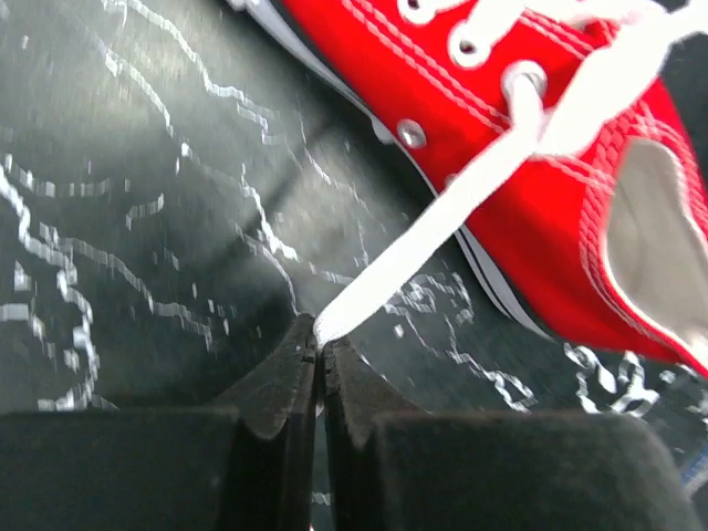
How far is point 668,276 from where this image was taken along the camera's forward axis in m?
0.138

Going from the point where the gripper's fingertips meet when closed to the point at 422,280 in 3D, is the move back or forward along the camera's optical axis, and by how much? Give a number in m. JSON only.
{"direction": "forward", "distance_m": 0.036}

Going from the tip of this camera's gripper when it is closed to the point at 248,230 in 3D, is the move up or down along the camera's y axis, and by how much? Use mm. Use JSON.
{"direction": "up", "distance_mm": 31}

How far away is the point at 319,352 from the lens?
12.5 centimetres

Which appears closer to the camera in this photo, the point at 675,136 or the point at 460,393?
the point at 675,136

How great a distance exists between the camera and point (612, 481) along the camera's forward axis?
32 millimetres

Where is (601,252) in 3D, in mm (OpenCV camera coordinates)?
(63, -3, 126)

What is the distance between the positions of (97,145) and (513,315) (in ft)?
0.515

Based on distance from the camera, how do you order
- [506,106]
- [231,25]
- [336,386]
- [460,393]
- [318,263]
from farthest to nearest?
[460,393]
[318,263]
[231,25]
[506,106]
[336,386]

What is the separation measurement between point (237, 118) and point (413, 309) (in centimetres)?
9.5

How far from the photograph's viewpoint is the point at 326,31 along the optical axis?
0.117m

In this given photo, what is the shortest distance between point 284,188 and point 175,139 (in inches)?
1.46

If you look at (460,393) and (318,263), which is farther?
(460,393)

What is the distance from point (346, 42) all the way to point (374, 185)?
59 mm

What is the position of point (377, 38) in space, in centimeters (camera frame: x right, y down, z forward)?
(0.6, -5.4, 11.4)

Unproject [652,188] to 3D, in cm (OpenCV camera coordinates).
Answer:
(7.5, -1.9, 12.5)

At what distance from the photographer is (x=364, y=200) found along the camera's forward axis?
0.554 ft

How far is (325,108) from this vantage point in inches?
6.17

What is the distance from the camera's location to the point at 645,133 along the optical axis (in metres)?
0.115

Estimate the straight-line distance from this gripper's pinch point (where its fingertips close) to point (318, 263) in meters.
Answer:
0.028

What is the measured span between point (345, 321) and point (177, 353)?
0.065 meters

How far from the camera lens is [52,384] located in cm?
14.4

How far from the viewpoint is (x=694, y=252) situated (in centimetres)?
13.3

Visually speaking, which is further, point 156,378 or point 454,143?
point 156,378

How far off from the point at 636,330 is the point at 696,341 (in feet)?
0.059

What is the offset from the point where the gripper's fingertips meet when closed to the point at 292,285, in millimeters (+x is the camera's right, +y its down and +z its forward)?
(-11, -12, 17)

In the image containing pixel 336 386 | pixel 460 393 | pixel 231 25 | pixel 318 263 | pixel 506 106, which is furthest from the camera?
pixel 460 393
